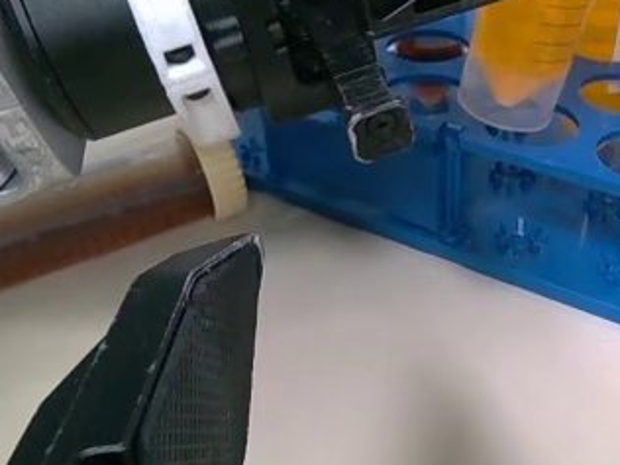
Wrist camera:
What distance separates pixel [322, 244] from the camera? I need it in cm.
~24.5 cm
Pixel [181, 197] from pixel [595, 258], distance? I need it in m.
~0.126 m
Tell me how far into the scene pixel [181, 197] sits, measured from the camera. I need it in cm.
~24.7 cm
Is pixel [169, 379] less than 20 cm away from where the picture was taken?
yes
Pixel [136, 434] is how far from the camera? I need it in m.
~0.064 m
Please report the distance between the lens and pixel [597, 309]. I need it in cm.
~20.3 cm
